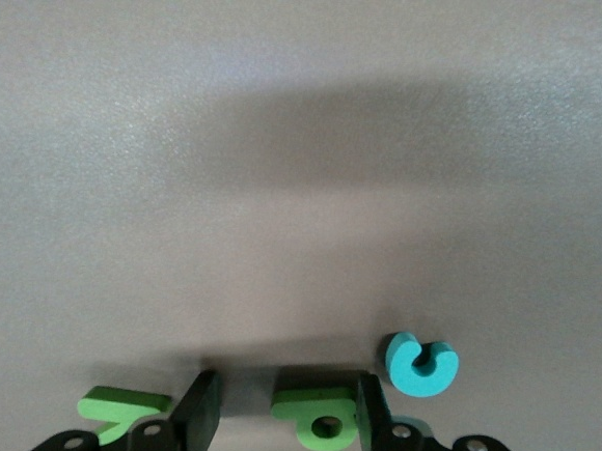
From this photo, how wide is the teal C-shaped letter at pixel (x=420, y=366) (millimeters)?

~26 mm

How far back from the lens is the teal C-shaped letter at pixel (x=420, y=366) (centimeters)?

~15.2 cm

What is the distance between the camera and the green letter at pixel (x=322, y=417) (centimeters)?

~15.7 cm

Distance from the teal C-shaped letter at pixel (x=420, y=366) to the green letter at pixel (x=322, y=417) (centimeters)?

~4.3 cm

